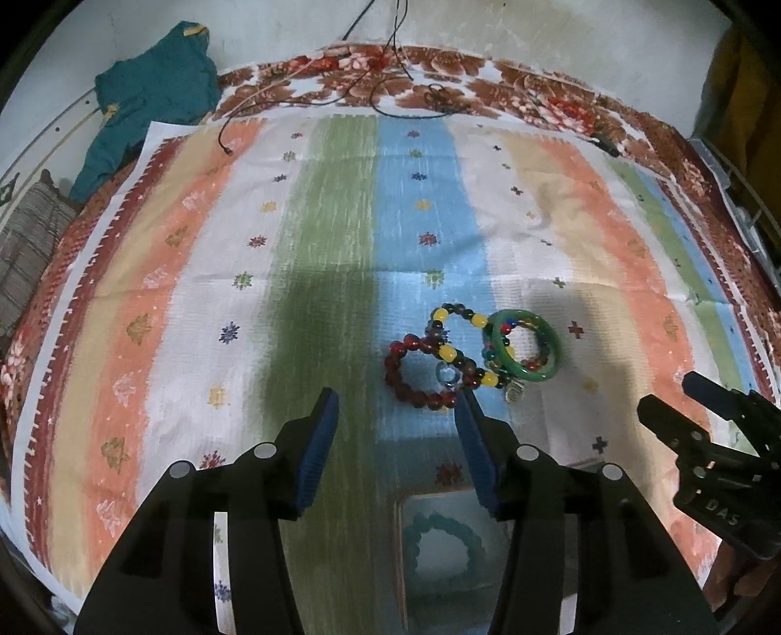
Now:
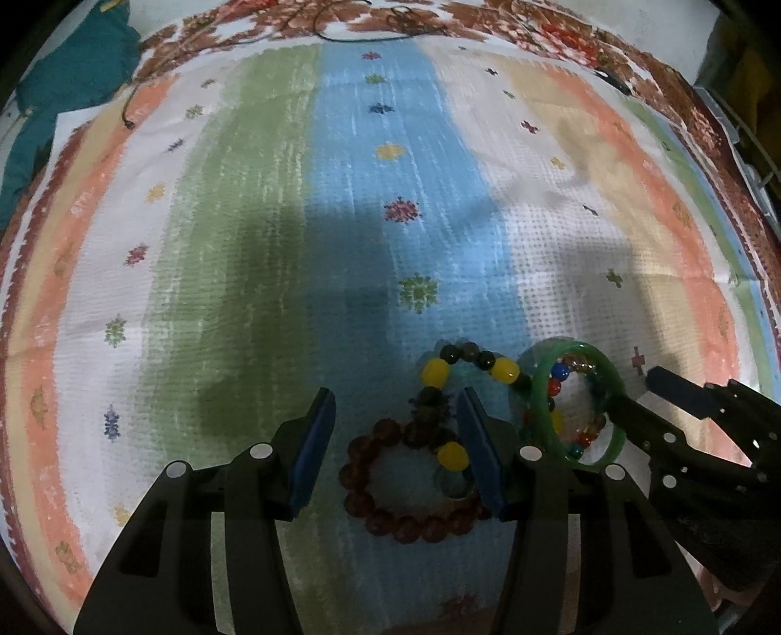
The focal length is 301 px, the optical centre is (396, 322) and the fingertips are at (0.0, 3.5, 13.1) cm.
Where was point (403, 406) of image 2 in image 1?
[421, 331]
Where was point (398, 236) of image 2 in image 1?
[425, 251]
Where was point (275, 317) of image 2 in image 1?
[358, 281]
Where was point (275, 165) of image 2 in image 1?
[355, 206]
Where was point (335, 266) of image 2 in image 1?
[390, 262]
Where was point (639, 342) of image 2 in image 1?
[575, 319]
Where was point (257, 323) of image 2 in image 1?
[346, 285]
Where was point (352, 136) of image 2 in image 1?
[400, 193]
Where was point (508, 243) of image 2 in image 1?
[486, 258]
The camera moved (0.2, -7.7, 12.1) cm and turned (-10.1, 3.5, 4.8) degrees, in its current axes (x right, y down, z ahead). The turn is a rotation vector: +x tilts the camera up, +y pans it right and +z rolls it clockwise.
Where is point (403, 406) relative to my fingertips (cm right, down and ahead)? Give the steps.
Match in image 1: (421, 331)
Lens distortion: small
With the camera's turn undone = (421, 331) rotated by (10.1, -3.5, -4.8) degrees = (401, 276)
Disparity in y = 276 − 406 = -130 px
Pixels from centre = 276 − 322 = -46 px
Depth = (focal length × move down − pixels from centre × move ahead) / disparity = (301 × (-7.7) − (-46) × 12.1) / (-130) = (-2317.7 − (-556.6)) / (-130) = -1761.1 / (-130) = 13.5 cm
Right of the camera = (x − centre x) × depth / focal length = (403 − 396) × 13.5 / 301 = 0.3 cm
Down from the camera = (y − centre y) × depth / focal length = (406 − 322) × 13.5 / 301 = 3.8 cm
Offset = (right, down, depth) − fingertips = (0.3, 3.8, 13.5) − (0.0, 3.5, 13.1) = (0.3, 0.3, 0.4) cm
Between the fingers? yes
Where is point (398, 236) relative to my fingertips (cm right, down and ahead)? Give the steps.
Match in image 1: (425, 251)
Lens distortion: small
With the camera's turn undone = (425, 251) rotated by (10.1, -3.5, -4.8) degrees = (399, 191)
Disparity in y = 191 − 236 = -45 px
Pixels from centre = 191 − 322 = -131 px
Depth = (focal length × move down − pixels from centre × move ahead) / disparity = (301 × (-7.7) − (-131) × 12.1) / (-45) = (-2317.7 − (-1585.1)) / (-45) = -732.6 / (-45) = 16.3 cm
Right of the camera ≈ 0.1 cm
Down from the camera ≈ -4.8 cm
Offset = (right, down, depth) − fingertips = (0.1, -4.8, 16.3) − (0.0, 3.5, 13.1) = (0.1, -8.3, 3.2) cm
Between the fingers? no
